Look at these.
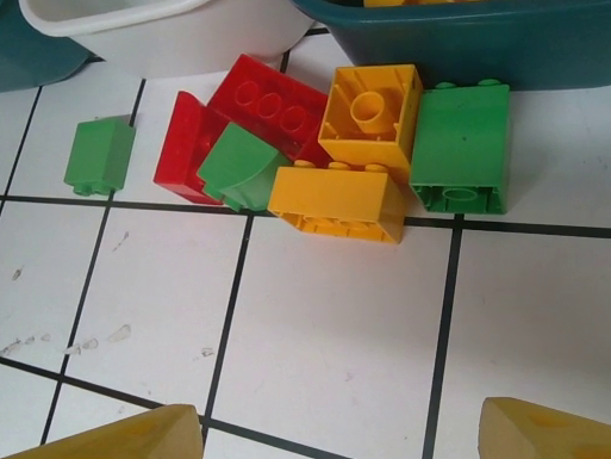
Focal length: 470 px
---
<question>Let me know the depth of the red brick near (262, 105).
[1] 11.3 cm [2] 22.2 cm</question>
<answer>2</answer>
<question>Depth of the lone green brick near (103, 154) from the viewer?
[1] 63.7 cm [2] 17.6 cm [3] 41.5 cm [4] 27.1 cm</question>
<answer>4</answer>
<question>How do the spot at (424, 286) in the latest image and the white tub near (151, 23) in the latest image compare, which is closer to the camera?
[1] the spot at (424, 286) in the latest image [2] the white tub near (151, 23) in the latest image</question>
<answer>1</answer>
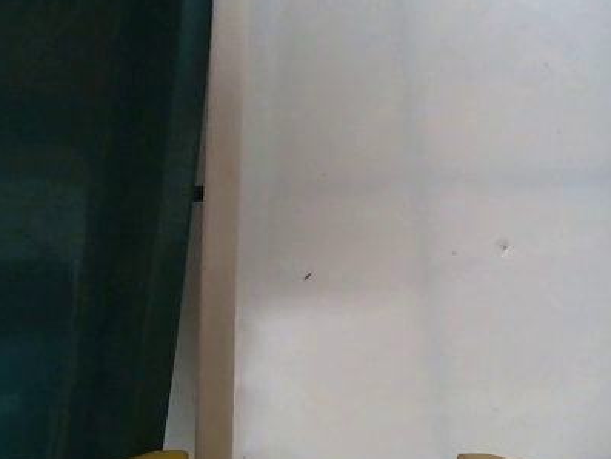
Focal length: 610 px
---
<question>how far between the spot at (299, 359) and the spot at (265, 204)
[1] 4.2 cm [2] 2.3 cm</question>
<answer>1</answer>
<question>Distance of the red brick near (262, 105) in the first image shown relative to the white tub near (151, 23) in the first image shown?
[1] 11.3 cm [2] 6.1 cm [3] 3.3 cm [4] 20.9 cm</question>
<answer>2</answer>
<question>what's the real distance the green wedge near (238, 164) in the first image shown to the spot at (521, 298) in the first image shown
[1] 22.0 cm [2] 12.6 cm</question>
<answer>2</answer>
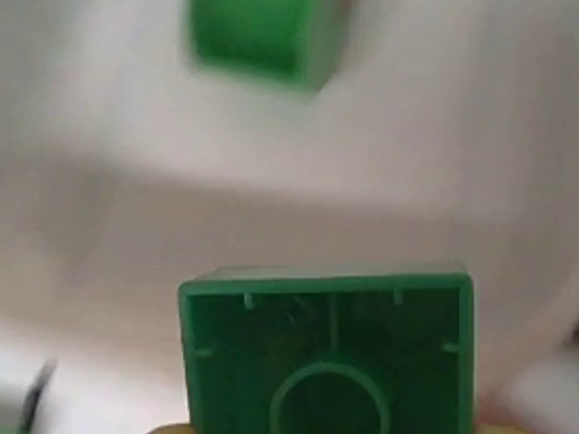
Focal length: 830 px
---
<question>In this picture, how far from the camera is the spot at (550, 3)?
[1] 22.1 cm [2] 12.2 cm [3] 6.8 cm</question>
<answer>1</answer>
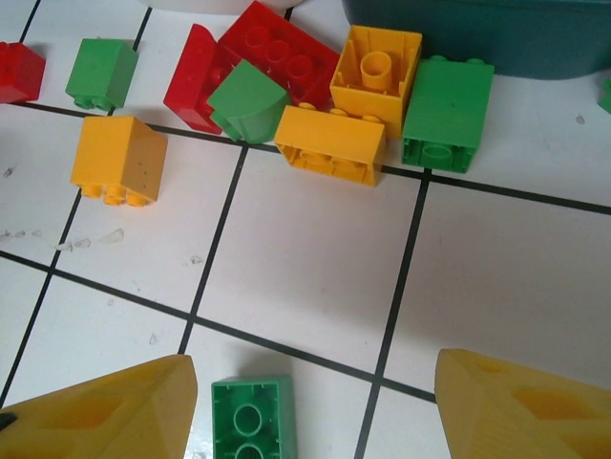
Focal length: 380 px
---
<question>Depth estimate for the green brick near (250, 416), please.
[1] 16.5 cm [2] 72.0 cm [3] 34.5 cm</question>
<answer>1</answer>
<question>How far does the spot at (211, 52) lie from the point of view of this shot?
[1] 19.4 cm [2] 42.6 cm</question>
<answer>1</answer>
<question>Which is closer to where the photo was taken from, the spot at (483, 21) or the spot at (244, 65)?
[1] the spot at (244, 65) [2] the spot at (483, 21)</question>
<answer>2</answer>
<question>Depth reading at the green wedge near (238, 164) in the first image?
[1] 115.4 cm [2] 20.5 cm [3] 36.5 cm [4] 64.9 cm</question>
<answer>2</answer>
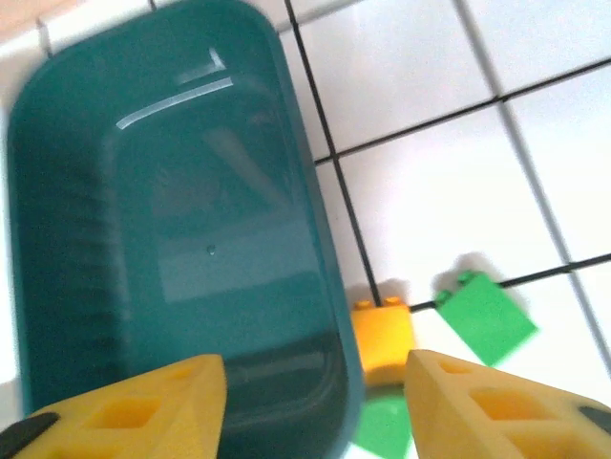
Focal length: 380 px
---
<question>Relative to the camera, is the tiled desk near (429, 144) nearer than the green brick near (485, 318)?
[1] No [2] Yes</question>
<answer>1</answer>
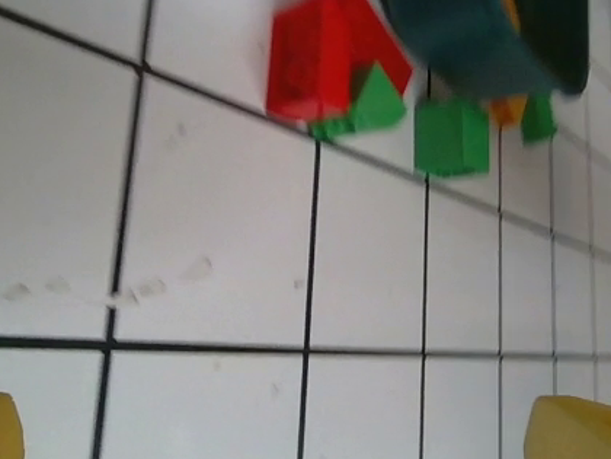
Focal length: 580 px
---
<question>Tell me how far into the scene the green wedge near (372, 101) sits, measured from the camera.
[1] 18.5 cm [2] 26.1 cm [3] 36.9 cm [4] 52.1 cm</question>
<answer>2</answer>
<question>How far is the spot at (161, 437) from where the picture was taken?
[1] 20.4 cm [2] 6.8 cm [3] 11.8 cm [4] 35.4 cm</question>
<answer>1</answer>
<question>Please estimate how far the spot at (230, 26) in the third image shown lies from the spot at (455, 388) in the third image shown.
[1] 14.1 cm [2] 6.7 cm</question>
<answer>1</answer>
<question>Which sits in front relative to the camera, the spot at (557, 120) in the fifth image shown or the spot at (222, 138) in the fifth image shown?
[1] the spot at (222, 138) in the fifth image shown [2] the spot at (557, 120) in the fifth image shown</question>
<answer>2</answer>
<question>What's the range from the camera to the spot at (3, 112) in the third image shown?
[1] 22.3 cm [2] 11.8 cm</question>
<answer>1</answer>
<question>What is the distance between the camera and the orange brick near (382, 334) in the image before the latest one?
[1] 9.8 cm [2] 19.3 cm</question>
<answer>2</answer>
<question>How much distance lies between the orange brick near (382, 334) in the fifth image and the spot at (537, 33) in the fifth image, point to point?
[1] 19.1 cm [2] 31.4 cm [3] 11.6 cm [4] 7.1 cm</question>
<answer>1</answer>
